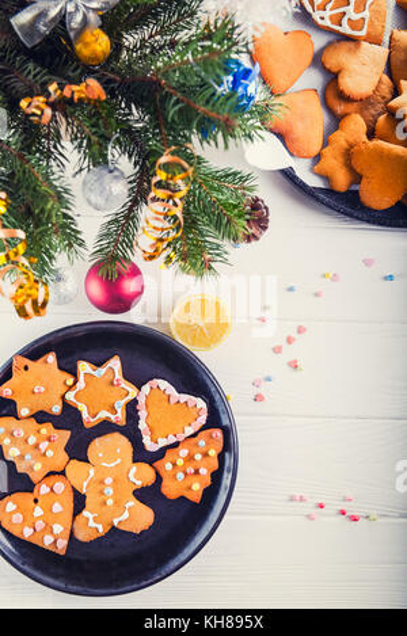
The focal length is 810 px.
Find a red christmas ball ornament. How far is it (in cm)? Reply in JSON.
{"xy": [114, 289], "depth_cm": 80.5}
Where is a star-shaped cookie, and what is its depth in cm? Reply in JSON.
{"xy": [101, 392], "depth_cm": 84.1}
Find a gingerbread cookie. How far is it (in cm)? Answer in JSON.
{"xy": [110, 488], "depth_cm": 83.9}
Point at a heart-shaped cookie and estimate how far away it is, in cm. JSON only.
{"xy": [167, 414], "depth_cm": 84.5}
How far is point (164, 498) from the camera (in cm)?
84.7
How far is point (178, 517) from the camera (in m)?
0.85
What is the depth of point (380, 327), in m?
0.90
